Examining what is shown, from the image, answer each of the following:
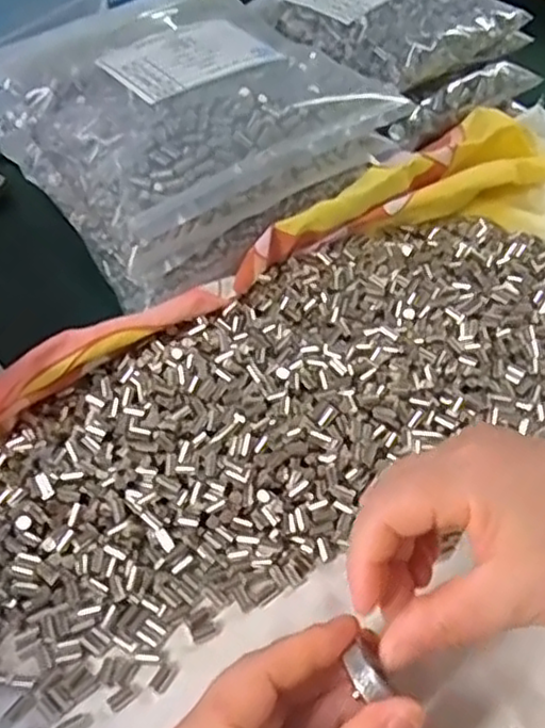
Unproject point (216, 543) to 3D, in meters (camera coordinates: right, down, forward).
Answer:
(-0.026, 0.082, 0.345)

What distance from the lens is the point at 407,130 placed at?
0.487 m

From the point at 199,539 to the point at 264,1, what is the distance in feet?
1.348

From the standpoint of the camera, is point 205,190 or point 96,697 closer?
point 96,697

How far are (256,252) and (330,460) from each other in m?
0.142

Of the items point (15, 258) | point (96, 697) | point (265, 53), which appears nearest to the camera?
point (96, 697)

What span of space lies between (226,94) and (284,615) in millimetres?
282

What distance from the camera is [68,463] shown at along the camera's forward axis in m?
0.362

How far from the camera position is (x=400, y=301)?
1.369ft

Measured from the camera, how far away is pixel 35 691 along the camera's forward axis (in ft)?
1.036

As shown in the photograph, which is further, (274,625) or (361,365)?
(361,365)

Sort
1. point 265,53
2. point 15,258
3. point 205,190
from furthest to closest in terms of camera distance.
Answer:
point 15,258, point 265,53, point 205,190

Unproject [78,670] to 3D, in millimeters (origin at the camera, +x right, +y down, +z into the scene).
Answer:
(-81, 128, 319)

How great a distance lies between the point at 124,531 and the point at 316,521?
0.295ft

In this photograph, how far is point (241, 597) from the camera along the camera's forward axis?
0.334 m

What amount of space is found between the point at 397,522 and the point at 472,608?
0.037m

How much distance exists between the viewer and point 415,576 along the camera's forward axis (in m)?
0.285

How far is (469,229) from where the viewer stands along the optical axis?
47.0cm

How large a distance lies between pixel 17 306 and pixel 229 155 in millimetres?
286

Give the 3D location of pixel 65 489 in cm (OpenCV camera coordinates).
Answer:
(-9.8, 5.9, 35.4)

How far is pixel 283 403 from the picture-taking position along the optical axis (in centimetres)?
37.2

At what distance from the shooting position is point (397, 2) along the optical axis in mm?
492

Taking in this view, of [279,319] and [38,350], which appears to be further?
[279,319]
